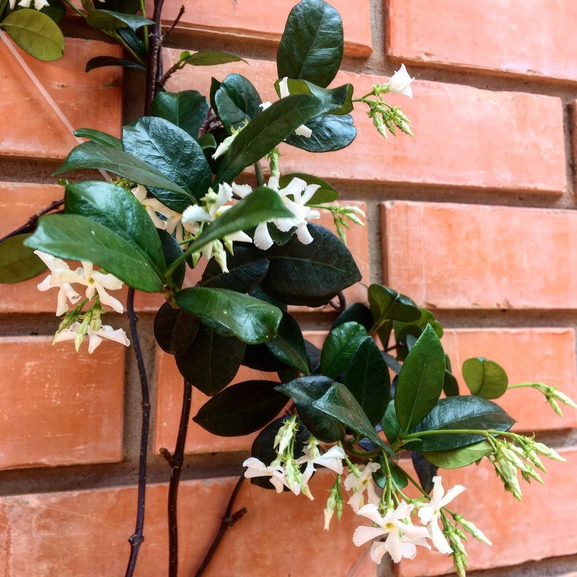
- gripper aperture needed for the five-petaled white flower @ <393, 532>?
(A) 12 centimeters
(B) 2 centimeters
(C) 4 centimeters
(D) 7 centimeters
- C
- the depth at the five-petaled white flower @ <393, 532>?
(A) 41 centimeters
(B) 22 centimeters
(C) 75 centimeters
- A
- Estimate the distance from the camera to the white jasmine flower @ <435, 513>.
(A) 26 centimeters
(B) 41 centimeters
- B
